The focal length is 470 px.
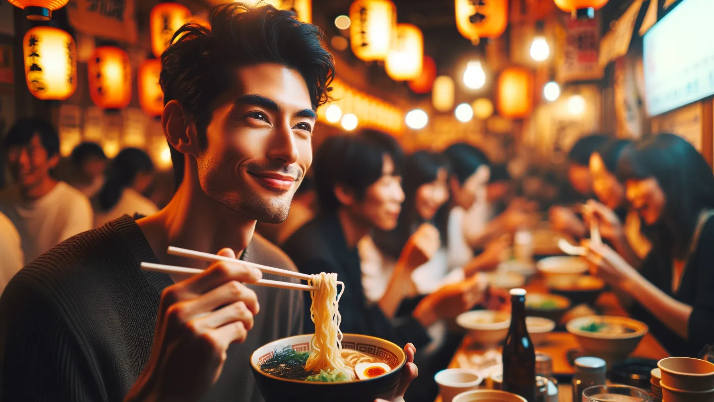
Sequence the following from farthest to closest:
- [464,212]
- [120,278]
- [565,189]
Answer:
1. [565,189]
2. [464,212]
3. [120,278]

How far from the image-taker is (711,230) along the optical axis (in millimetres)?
2914

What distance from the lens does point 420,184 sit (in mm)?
4824

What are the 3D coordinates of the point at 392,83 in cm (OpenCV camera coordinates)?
(120, -395, 1585)

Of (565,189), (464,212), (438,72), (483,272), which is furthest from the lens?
(438,72)

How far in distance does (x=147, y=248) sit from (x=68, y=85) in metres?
2.83

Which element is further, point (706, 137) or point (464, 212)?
point (464, 212)

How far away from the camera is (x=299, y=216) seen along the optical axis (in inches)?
215

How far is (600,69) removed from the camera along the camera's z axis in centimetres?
728

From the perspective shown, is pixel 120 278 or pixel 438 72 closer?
pixel 120 278

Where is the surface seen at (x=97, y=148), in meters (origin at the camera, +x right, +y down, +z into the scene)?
(-3.29, -0.66, 5.99)

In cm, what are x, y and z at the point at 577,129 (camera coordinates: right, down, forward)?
(430, -139, 921)

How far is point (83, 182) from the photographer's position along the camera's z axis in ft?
19.1

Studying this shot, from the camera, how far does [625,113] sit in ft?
21.0

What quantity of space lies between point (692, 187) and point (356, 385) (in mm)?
2889

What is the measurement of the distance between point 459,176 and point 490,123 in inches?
441

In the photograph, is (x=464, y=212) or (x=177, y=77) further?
(x=464, y=212)

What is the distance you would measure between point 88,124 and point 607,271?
6.55 m

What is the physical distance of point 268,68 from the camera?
5.57 feet

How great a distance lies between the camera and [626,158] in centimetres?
368

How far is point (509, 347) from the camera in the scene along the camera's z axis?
2428 millimetres

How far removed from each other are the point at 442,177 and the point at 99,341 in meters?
4.06

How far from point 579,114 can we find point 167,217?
8942mm
